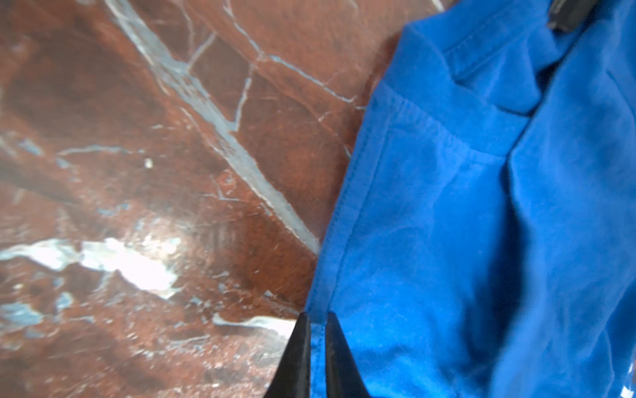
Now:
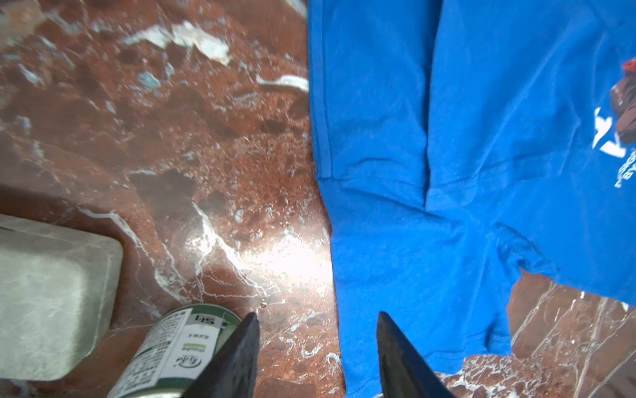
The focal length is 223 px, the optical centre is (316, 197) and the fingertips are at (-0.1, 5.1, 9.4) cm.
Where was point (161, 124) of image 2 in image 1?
[31, 373]
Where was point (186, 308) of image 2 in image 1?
out of view
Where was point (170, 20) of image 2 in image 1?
[82, 234]
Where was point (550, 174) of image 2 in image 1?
out of view
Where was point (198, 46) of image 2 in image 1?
[125, 272]
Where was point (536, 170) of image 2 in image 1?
out of view
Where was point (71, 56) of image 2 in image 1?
out of view
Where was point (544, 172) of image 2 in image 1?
out of view
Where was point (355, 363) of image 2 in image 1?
out of view
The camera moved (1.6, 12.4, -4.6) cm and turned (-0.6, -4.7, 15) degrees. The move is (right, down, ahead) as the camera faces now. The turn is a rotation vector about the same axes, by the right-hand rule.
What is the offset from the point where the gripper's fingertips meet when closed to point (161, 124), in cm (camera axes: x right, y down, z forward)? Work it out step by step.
In image 1: (31, 373)
Lens distortion: small
Corrected for the turn = (31, 373) rotated by (0.6, 4.7, -15) degrees = (124, 414)
Disparity in y = 414 − 124 = 290 px
Pixels from centre = 414 − 197 = 217 px
Depth = (focal length × move down − pixels from centre × move ahead) ÷ disparity = (223 × 12.4 − 217 × (-4.6)) ÷ 290 = (2765.2 − (-998.2)) ÷ 290 = 3763.4 ÷ 290 = 13.0 cm
Right of the camera ≈ -9.1 cm
Down from the camera ≈ -4.0 cm
Offset = (right, down, depth) − fingertips = (-9.1, -4.0, 13.0) − (-0.1, 5.1, 9.4) = (-9.0, -9.1, 3.6) cm
Would the fingertips close on that exact spot? no
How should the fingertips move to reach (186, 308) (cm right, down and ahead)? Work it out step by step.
In image 1: out of view, so can't triangulate
Depth ≈ 15.4 cm
Right of the camera ≈ -9.0 cm
Down from the camera ≈ 7.1 cm
Offset = (right, down, depth) − fingertips = (-9.0, 7.1, 15.4) − (-0.1, 5.1, 9.4) = (-8.9, 2.0, 6.0) cm
Would the fingertips close on that exact spot? no
